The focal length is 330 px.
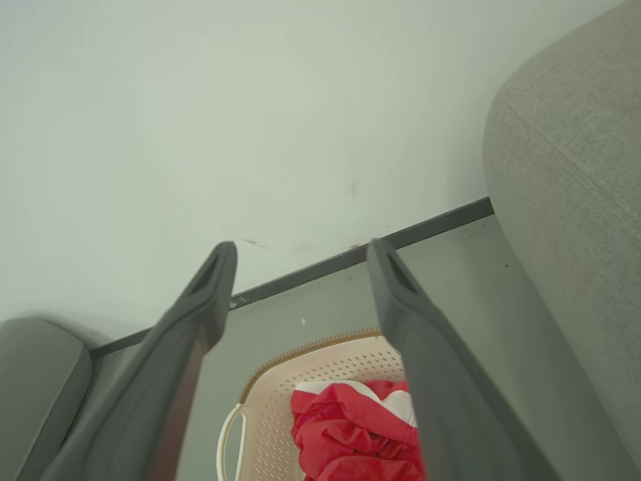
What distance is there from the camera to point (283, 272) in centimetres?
78.0

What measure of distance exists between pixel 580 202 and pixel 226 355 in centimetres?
73.0

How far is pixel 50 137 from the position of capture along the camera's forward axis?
20.80 inches

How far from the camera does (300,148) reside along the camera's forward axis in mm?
554

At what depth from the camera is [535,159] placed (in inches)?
11.53

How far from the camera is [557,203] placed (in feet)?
0.884

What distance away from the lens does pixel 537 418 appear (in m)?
0.425

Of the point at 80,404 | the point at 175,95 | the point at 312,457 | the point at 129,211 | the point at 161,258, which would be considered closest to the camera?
the point at 312,457

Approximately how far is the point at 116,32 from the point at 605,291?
1.981ft

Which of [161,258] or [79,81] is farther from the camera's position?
[161,258]

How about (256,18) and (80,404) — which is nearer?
(256,18)

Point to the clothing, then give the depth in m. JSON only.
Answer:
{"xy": [351, 427], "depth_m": 0.442}

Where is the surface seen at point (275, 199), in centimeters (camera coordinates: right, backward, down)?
(-8.6, -62.7, -7.9)

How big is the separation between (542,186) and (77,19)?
592mm

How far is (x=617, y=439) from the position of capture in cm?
37.7

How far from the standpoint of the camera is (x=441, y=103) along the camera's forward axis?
0.506 metres

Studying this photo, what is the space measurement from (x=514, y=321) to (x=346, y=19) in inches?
19.11

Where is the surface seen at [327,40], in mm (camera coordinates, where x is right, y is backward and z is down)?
(10, -443, -271)
